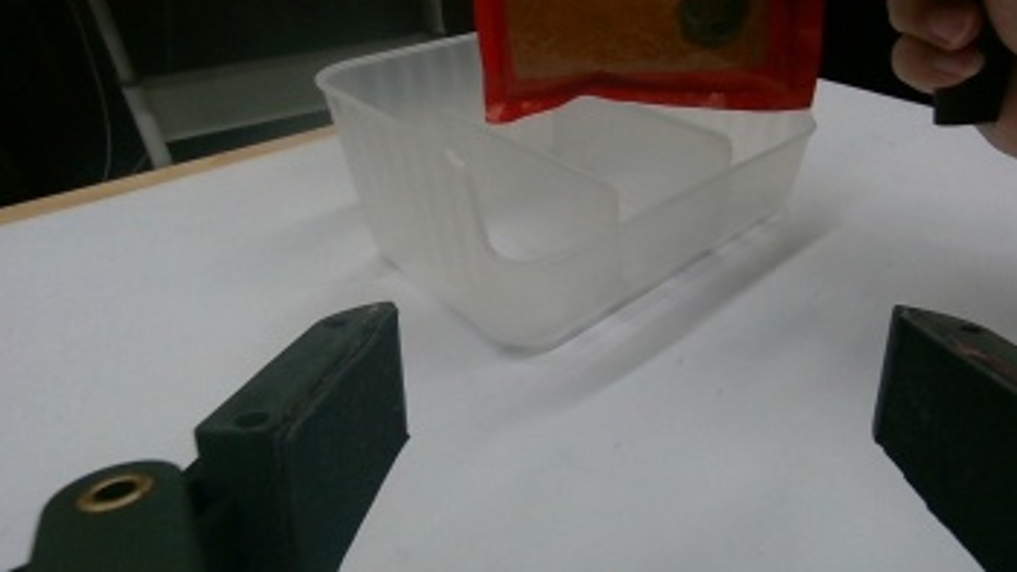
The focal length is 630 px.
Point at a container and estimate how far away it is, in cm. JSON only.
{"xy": [539, 213], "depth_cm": 30.2}
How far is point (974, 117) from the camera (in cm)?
22.2
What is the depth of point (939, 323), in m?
0.090
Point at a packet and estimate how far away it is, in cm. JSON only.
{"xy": [652, 30], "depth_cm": 26.7}
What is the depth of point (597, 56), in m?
0.278
